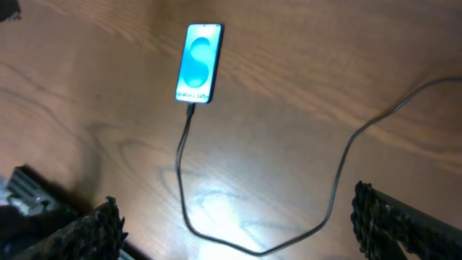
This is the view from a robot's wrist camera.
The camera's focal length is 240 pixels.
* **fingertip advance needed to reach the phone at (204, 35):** 42 cm
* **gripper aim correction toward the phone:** left: 5 cm, then up: 5 cm
